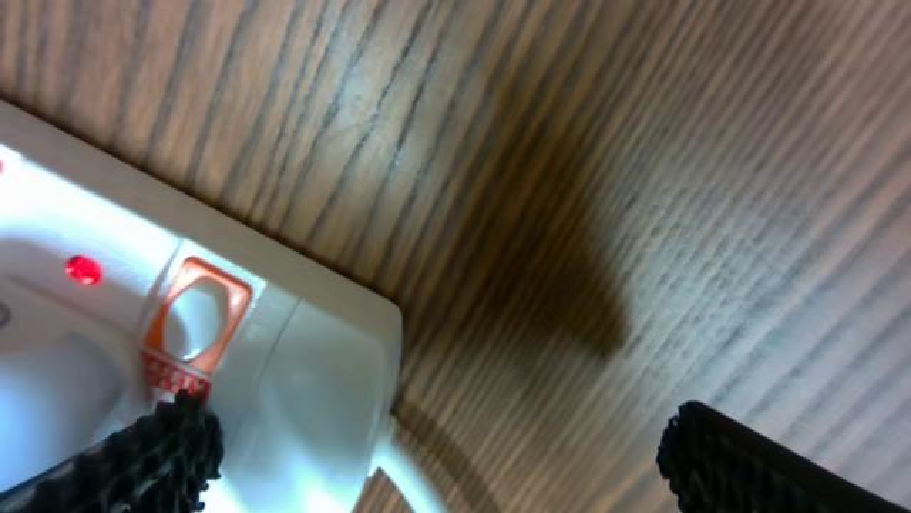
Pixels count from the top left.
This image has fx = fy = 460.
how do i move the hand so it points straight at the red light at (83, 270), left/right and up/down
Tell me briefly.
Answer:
Just 73 millimeters to the left and 30 millimeters up.
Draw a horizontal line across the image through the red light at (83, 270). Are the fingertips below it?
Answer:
Yes.
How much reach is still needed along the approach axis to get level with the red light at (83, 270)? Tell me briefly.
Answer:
9 millimeters more.
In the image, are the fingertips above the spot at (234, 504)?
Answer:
Yes.
